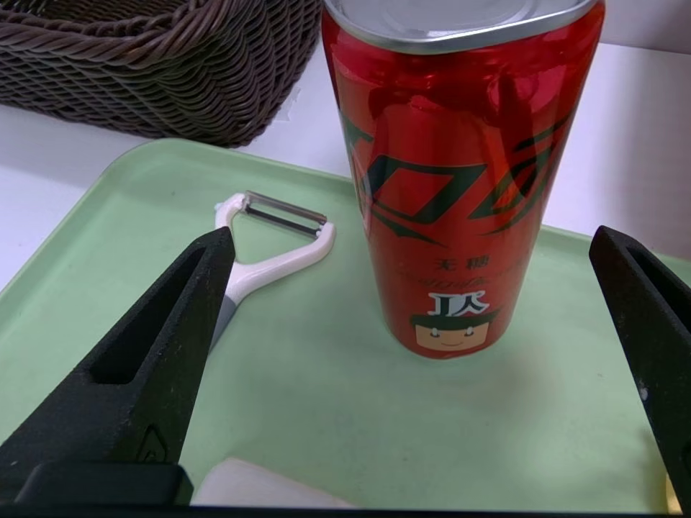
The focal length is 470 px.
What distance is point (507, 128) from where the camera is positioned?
0.089m

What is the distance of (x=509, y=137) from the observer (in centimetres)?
9.1

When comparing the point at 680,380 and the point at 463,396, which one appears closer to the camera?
the point at 680,380

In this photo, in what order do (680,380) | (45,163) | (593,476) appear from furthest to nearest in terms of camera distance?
(45,163), (593,476), (680,380)

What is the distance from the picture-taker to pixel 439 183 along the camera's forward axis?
0.102 meters

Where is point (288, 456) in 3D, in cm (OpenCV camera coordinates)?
(-2.3, 8.0, 18.9)

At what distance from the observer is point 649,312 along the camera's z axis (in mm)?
88

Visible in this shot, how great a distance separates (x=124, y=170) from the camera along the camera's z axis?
0.284m

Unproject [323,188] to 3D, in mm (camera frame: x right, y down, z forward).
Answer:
(-12, -39, 260)

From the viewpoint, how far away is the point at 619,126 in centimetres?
26.3

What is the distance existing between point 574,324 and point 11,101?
1.268 feet

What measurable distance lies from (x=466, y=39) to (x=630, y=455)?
170 mm

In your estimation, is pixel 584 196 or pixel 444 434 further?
pixel 584 196

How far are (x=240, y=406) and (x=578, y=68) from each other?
17.8cm

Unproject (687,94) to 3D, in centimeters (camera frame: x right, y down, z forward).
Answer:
(20.5, -9.9, 26.8)

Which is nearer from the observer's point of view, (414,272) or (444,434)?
(414,272)

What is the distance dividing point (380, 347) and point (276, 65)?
0.581ft

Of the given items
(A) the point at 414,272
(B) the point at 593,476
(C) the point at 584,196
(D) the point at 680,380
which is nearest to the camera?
(D) the point at 680,380

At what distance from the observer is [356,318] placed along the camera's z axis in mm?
218

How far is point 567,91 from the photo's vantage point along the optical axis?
8.9 cm

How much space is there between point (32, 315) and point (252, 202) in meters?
0.125

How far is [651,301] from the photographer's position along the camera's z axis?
0.286ft

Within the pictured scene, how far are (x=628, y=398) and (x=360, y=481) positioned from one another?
113mm
